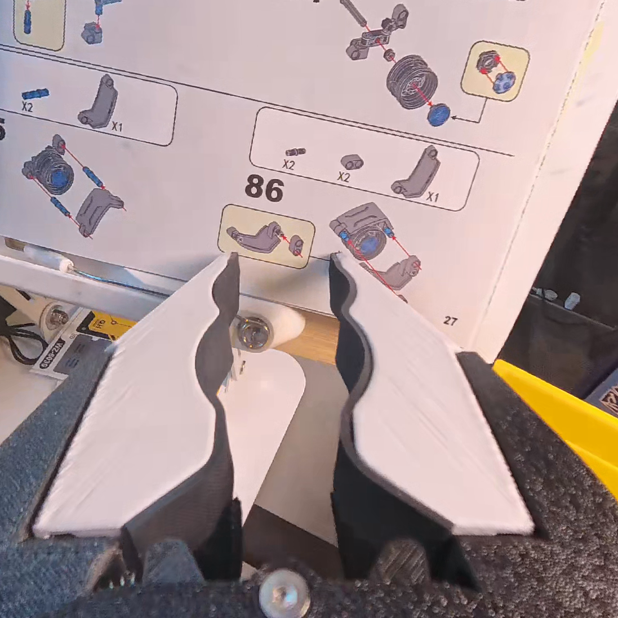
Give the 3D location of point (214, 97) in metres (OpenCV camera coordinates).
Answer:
(-0.029, -0.064, 0.136)

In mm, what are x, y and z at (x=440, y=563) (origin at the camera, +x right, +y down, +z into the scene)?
(19, 37, 67)

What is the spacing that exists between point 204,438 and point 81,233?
0.111 metres

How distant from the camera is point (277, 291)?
0.148m

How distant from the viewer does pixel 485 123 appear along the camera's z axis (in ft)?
0.425

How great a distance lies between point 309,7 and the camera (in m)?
0.127

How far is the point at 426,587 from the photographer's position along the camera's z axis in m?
0.054

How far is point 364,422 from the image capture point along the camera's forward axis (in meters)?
0.079

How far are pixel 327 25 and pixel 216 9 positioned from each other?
33mm

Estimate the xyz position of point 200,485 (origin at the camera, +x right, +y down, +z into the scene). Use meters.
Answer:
(-0.017, 0.027, 0.068)

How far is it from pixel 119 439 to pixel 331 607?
4.2cm

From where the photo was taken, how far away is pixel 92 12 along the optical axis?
0.134 metres

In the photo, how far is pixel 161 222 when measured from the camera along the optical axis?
0.149 metres

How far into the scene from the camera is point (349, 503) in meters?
0.077

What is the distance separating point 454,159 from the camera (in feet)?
0.437
